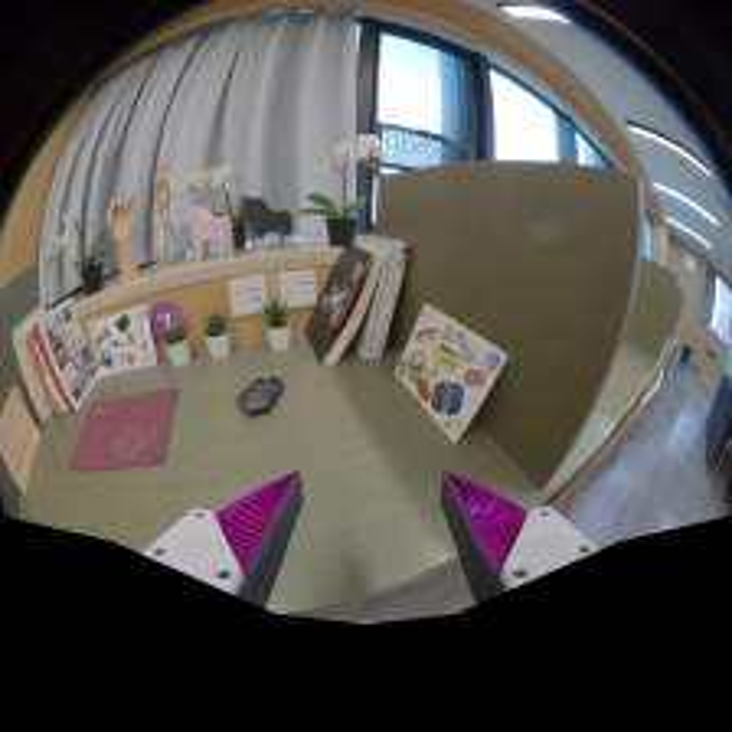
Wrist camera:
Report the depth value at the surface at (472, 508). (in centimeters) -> 11.0 centimeters
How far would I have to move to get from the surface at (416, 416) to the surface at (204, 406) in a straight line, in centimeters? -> 37.4 centimeters
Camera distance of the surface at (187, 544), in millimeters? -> 70 millimeters
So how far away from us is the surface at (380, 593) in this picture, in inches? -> 9.0 inches
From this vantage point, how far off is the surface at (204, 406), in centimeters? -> 45.4 centimeters
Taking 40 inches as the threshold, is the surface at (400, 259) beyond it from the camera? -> Nope
